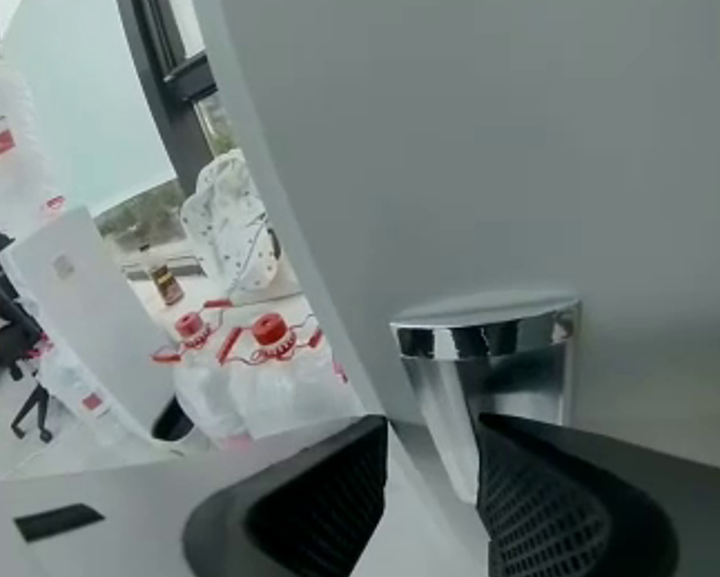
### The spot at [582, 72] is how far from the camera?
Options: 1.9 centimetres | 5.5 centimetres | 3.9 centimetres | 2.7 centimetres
5.5 centimetres

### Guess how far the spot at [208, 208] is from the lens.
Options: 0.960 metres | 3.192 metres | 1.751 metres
0.960 metres

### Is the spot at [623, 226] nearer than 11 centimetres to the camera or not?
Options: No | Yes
Yes

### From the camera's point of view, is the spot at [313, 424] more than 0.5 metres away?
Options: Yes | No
Yes

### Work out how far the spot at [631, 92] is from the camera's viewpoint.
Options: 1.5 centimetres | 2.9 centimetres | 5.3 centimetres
5.3 centimetres

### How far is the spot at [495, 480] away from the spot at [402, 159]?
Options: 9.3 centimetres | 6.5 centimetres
9.3 centimetres

